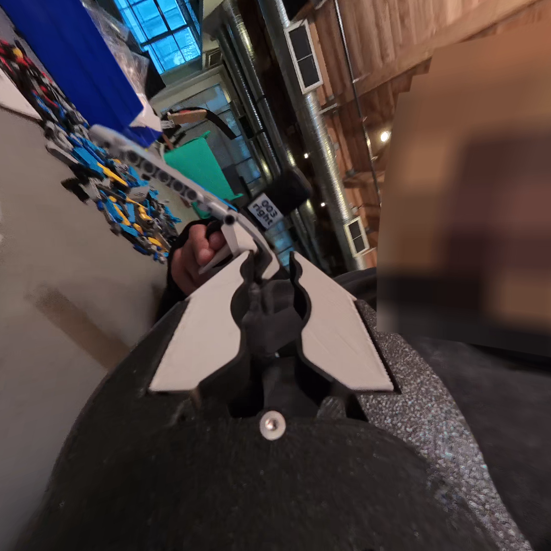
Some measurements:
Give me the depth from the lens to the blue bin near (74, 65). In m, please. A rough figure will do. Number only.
0.37
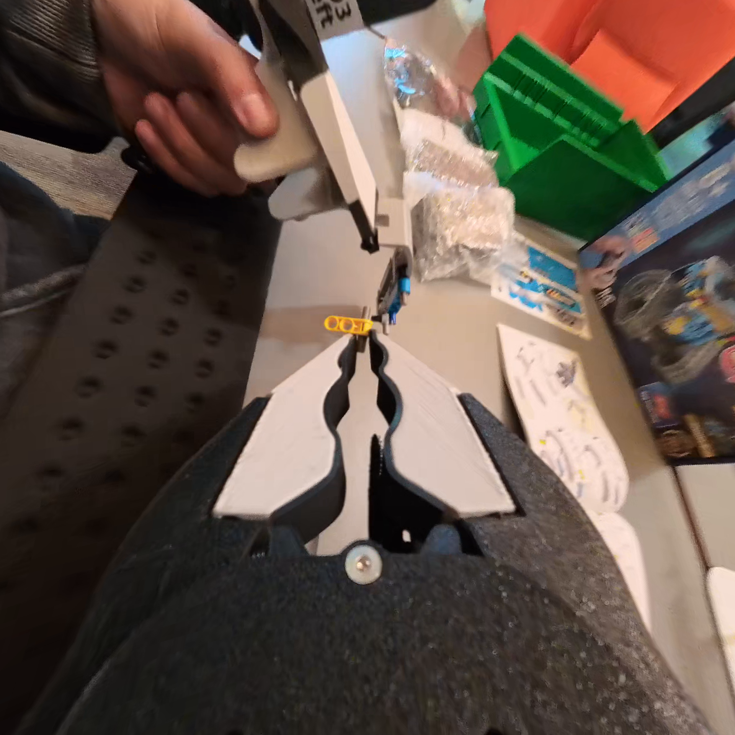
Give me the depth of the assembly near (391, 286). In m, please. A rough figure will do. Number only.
0.20
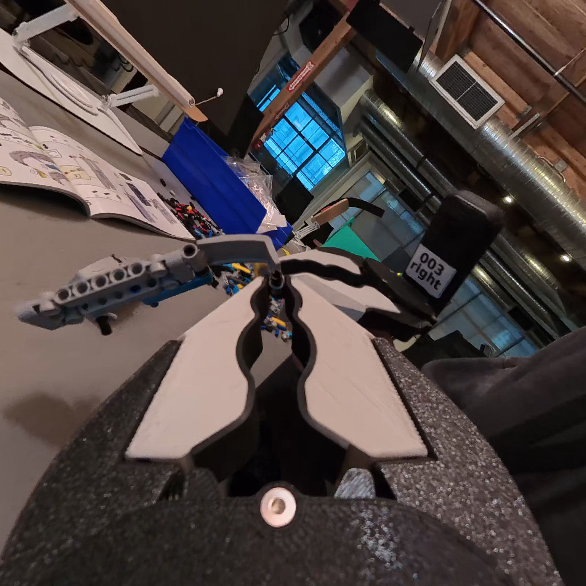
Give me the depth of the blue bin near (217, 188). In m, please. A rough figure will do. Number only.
0.65
